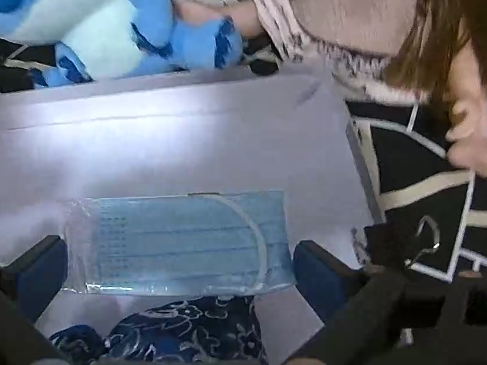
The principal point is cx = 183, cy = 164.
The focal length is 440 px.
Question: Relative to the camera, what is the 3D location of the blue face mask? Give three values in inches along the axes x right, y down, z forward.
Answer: (0.1, 1.5, 6.0)

